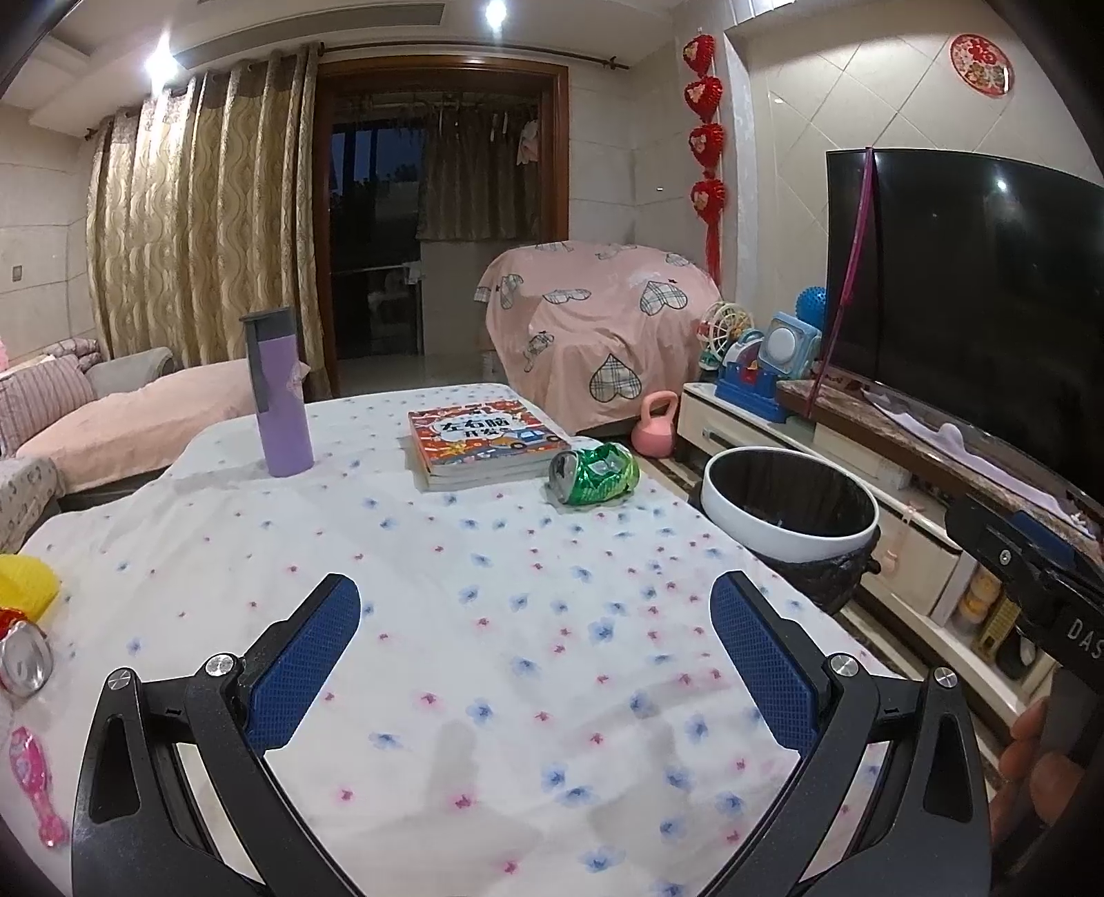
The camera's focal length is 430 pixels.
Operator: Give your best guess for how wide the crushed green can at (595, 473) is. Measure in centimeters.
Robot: 9.2
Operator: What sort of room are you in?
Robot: A living room
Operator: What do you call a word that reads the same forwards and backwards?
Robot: A word that reads the same both ways is called a palindrome.
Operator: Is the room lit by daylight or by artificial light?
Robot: It is lit by artificial ceiling lights, as it looks dark outside.
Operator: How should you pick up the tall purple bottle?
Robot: Grip its body firmly, keeping it upright
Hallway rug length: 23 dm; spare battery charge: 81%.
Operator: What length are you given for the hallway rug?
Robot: The hallway rug is 23 dm long.
